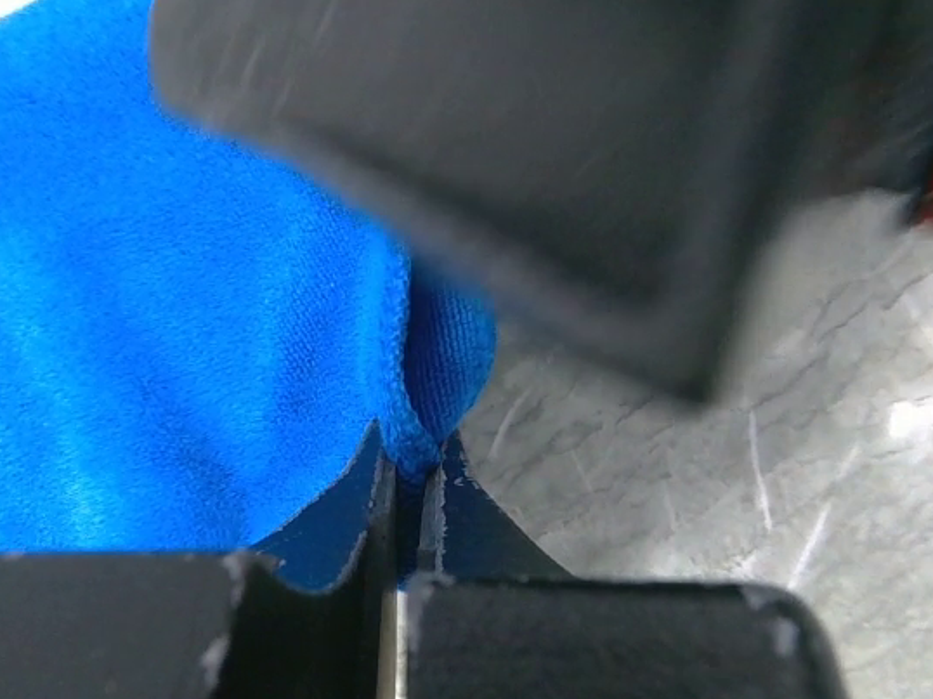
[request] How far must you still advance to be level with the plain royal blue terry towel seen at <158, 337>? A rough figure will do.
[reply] 0.02 metres
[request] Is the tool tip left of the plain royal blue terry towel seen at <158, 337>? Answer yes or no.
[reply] no
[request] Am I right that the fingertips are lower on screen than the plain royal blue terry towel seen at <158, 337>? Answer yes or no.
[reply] yes
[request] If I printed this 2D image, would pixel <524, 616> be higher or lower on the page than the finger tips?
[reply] lower
